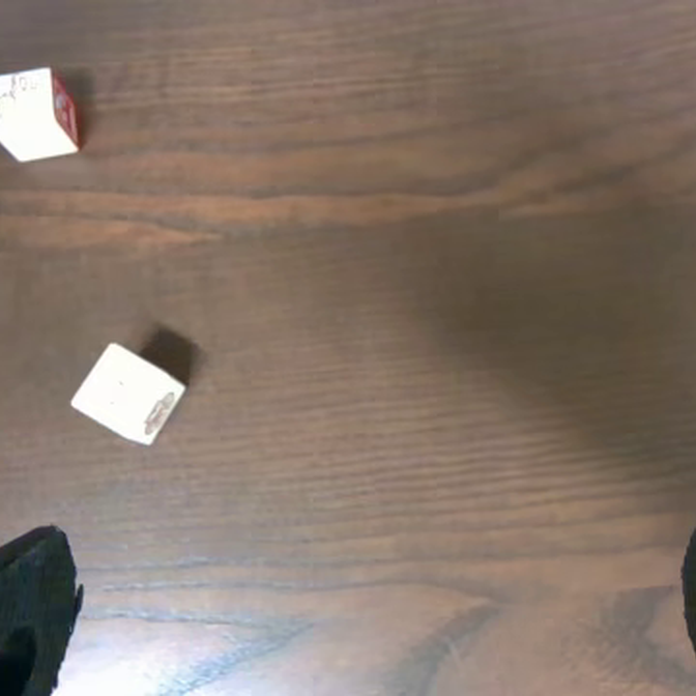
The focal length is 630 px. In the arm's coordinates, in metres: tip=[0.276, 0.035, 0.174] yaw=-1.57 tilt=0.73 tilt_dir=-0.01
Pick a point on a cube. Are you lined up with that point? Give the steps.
Cube: at (128, 397)
Going straight down, the gripper lands at: (364, 551)
Error right in the image ≈ -0.097 m
Error up in the image ≈ 0.059 m
Image right, in the arm's axes = (cos(yaw), sin(yaw)) = (cos(-1.57), sin(-1.57)) = (0.001, -1.000)
Image up, in the arm's axes = (-sin(yaw), cos(yaw)) = (1.000, 0.001)
Move = error right × image right + error up × image up = -0.097 × (0.001, -1.000) + 0.059 × (1.000, 0.001) = (0.059, 0.097) m
New position = tip + move = (0.276, 0.035) + (0.059, 0.097) = (0.335, 0.132) m
Distance to move = √(0.059² + 0.097²) = 0.114 m
Lined up (within 0.02 m)? 0.114 ≥ 0.02, so no
